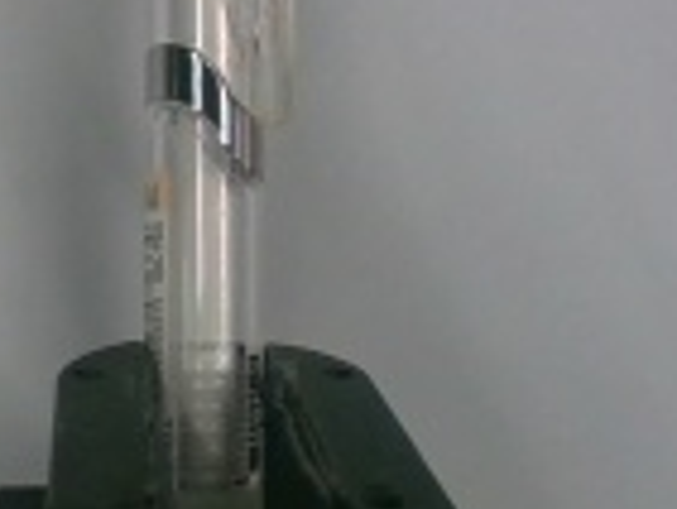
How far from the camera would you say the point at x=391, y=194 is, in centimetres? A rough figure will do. 14 centimetres
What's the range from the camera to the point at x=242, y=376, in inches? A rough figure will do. 4 inches
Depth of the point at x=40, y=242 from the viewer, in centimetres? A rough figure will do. 12 centimetres
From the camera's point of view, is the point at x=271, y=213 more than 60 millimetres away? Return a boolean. true
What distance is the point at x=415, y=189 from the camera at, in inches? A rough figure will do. 6 inches
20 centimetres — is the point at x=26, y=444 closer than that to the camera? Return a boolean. true
